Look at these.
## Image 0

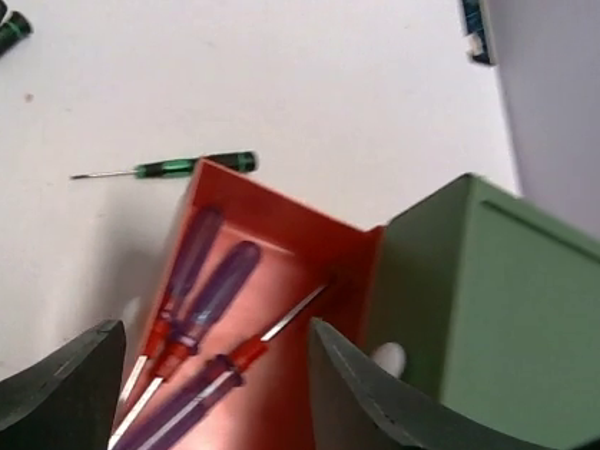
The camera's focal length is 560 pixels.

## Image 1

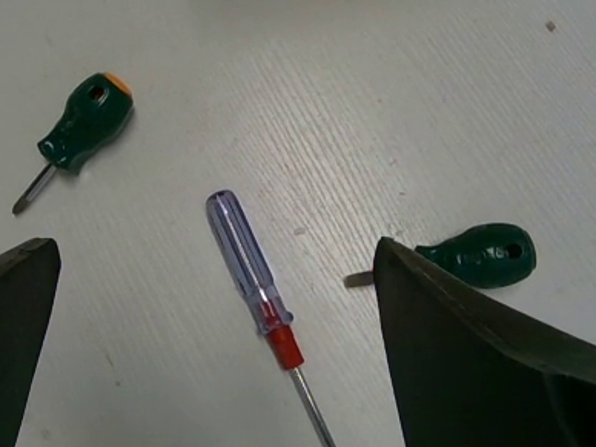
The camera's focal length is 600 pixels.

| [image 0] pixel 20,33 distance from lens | 16 inches |
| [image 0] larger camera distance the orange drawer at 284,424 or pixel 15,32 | Pixel 15,32 |
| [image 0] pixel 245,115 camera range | 20 inches |
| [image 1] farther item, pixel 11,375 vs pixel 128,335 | Pixel 128,335 |
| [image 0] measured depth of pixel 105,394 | 5 inches |
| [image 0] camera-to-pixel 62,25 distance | 18 inches |
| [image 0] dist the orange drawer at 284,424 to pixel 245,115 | 11 inches |
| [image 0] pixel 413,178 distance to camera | 22 inches |
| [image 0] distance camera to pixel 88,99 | 17 inches |
